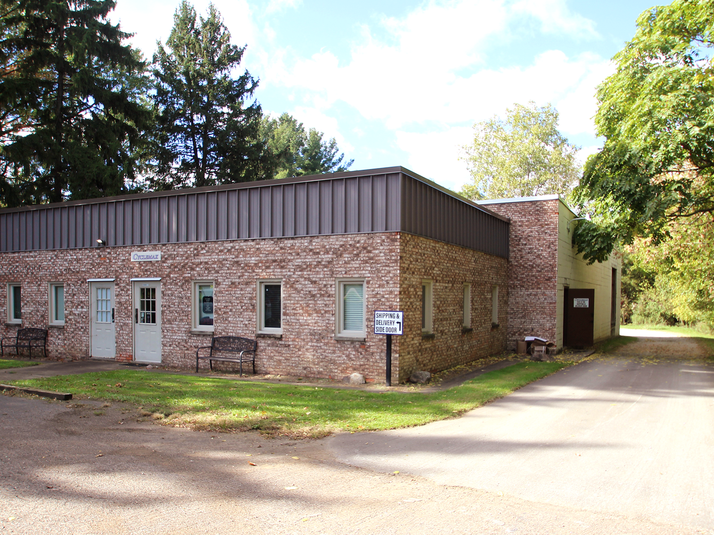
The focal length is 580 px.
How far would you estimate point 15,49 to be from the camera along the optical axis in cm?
2684

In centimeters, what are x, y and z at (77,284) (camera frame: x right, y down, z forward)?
(-844, 52, 1721)

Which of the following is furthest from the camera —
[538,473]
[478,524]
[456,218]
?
[456,218]

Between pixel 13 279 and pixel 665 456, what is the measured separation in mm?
19011

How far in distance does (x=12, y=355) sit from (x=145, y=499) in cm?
1568

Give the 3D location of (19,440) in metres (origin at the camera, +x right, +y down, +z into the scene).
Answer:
(-4.26, 2.19, 7.11)

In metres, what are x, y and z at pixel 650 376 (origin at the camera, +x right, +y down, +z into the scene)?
(7.47, 2.80, 15.01)

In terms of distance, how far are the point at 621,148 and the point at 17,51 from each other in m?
26.4

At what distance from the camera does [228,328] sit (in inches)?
579

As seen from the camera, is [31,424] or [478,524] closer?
[478,524]

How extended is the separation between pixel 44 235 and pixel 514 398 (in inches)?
590

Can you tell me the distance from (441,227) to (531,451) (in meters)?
8.32

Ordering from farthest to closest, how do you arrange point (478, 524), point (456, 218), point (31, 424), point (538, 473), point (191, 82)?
1. point (191, 82)
2. point (456, 218)
3. point (31, 424)
4. point (538, 473)
5. point (478, 524)

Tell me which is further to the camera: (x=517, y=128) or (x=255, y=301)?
(x=517, y=128)

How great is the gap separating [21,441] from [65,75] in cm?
2605

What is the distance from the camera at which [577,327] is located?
21821 mm

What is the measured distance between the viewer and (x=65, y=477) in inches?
226

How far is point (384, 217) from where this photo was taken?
12.7 m

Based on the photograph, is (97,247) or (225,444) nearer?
(225,444)

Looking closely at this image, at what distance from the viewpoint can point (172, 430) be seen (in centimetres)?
802

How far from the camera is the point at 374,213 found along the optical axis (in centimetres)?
1284

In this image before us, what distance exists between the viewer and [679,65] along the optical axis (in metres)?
16.3

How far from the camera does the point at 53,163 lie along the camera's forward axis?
26396 mm
